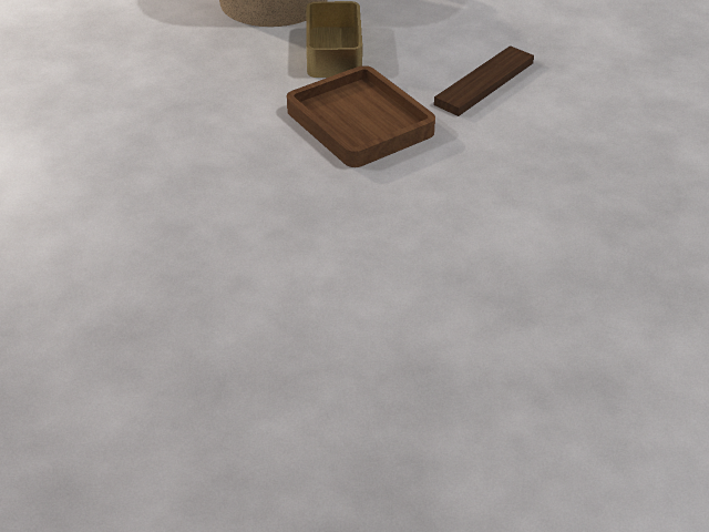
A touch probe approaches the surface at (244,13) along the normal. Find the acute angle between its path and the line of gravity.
85°
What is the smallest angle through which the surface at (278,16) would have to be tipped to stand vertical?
5°
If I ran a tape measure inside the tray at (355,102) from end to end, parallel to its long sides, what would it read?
7.6 cm
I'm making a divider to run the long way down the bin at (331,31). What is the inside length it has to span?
6.8 cm
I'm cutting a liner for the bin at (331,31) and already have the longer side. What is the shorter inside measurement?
3.6 cm
